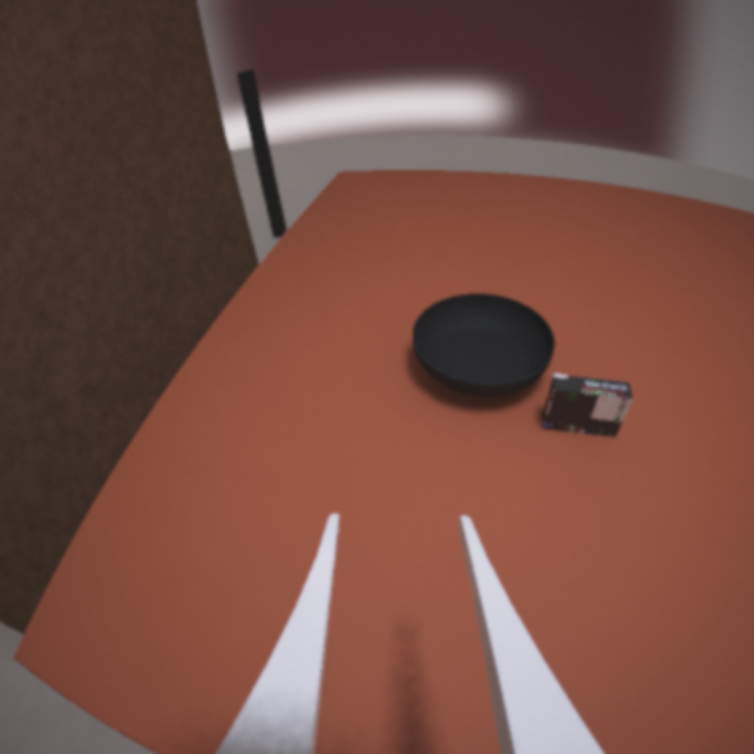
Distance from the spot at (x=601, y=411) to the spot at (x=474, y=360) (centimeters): 9.9
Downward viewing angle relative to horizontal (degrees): 44
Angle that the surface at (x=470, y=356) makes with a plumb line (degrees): 90
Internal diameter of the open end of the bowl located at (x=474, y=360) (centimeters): 9.7
